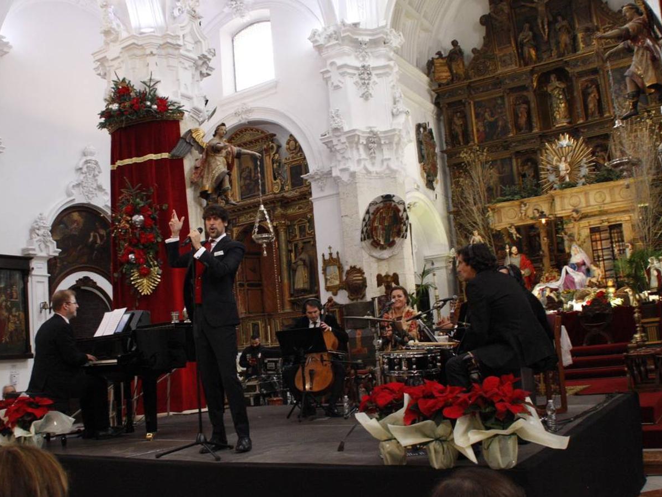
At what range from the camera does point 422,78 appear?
23429 mm

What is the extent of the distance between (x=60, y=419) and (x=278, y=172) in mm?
16167

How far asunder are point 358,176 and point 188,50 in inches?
295

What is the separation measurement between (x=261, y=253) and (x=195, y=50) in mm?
12381

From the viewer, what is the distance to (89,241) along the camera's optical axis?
18.3 m

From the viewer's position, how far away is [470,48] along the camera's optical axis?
24388 mm

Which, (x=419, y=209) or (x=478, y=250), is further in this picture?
(x=419, y=209)

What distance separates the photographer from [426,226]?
74.2 ft

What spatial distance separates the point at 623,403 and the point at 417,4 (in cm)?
1825

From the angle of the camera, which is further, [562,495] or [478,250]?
[478,250]

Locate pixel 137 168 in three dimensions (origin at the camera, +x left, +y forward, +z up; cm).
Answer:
(266, 1015, 110)

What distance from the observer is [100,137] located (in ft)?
62.7

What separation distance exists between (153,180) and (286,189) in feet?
37.8

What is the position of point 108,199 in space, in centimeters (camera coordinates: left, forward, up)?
(561, 1863, 123)

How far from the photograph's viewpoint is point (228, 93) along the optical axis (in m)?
21.8

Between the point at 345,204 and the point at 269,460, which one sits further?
the point at 345,204

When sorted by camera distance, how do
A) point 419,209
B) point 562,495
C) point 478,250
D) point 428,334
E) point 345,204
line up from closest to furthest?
point 562,495
point 478,250
point 428,334
point 345,204
point 419,209

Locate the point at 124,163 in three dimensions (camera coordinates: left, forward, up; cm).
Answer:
(285, 1022, 117)

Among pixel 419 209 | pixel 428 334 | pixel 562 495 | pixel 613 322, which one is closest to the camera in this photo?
pixel 562 495

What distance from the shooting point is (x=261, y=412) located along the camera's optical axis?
9.49 meters

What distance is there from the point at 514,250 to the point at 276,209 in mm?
6841

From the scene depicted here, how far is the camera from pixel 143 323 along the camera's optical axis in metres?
7.71

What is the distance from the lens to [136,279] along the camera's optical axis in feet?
32.7
